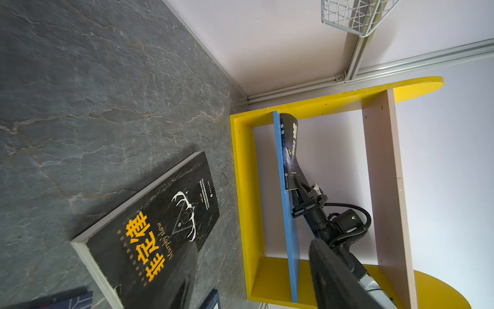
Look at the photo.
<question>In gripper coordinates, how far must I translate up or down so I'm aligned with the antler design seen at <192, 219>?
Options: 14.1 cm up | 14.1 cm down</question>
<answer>14.1 cm down</answer>
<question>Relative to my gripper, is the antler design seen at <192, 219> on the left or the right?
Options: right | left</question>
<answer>left</answer>
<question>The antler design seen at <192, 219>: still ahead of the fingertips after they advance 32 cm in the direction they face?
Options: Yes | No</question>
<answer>No</answer>
